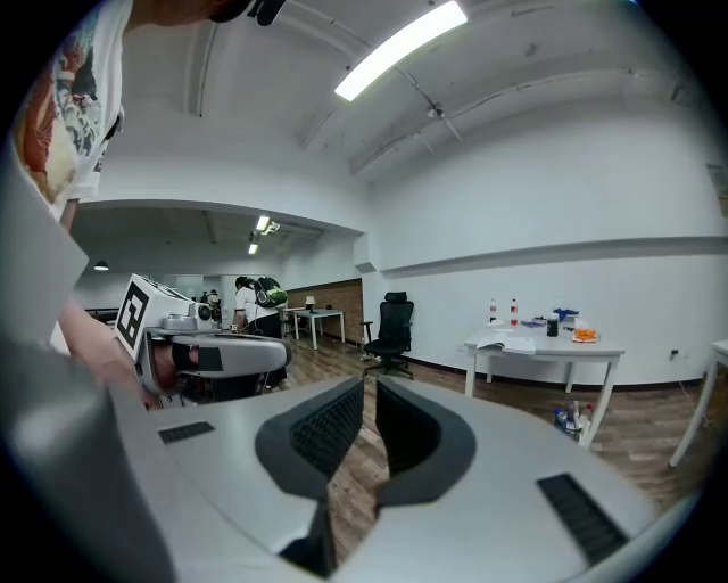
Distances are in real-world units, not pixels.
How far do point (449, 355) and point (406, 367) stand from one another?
25.52 inches

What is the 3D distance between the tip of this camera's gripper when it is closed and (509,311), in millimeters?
2185

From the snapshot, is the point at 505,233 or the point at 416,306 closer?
the point at 505,233

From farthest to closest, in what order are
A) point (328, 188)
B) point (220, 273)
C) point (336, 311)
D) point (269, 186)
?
point (220, 273), point (336, 311), point (328, 188), point (269, 186)

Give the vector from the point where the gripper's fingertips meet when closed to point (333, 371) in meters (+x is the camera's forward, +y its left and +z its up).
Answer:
(2.320, 0.479, -1.121)

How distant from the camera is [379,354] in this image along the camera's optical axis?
2.00 meters

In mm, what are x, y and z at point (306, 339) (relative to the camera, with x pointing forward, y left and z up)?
(4282, 1558, -1219)

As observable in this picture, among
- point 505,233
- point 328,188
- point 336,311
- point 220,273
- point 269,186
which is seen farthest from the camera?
point 220,273

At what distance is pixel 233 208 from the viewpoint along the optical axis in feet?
5.33

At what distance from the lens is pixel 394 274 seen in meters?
2.82

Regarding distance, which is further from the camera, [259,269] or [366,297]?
[259,269]

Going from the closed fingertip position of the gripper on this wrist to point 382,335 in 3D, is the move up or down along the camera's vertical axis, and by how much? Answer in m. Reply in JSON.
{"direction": "down", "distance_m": 0.579}

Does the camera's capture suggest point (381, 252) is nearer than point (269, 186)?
No

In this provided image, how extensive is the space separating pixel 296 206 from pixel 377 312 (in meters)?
2.04

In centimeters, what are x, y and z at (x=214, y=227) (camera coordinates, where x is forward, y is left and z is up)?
(404.3, 459.6, 199.3)

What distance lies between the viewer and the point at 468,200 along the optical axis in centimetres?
174.3

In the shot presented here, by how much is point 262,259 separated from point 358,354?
5.18m

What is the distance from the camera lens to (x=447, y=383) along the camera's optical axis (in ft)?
6.14

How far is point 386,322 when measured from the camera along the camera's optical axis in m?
2.55

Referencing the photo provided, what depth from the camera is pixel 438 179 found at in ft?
6.50

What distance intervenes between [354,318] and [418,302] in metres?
1.62

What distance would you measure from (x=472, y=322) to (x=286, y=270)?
6645 mm

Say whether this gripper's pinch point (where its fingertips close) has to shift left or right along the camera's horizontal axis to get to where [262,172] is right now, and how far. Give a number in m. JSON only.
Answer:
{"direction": "left", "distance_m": 1.291}

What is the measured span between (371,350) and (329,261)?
9.064 feet

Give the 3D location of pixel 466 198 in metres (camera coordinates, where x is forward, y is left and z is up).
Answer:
(1.747, -1.200, 1.128)

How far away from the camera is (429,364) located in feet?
7.74

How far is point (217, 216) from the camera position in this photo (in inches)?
139.74
